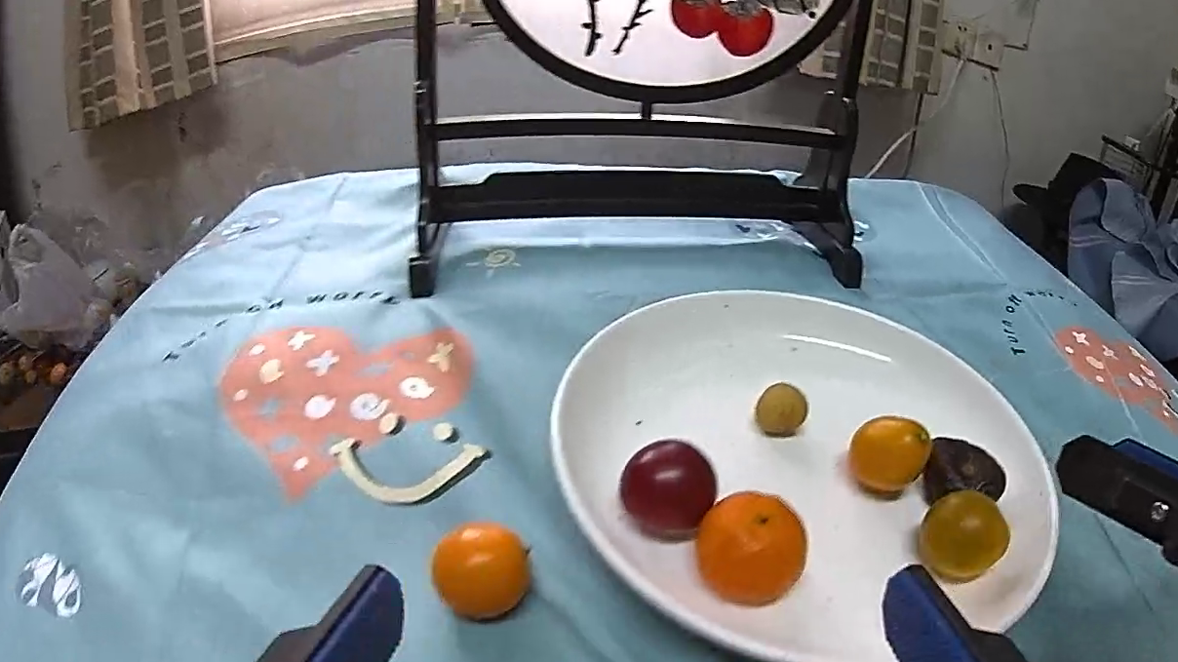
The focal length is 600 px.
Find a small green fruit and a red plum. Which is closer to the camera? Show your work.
Small green fruit: at (781, 408), depth ~ 29.9 cm
Red plum: at (669, 486), depth ~ 23.5 cm
Comparison: 23.5 < 29.9
Closer to the camera: red plum
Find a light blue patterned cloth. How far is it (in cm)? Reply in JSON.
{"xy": [182, 482], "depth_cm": 23.8}
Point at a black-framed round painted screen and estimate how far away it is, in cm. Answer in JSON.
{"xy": [641, 72], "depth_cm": 41.3}
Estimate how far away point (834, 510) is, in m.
0.273
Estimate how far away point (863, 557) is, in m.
0.251
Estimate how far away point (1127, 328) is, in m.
0.805
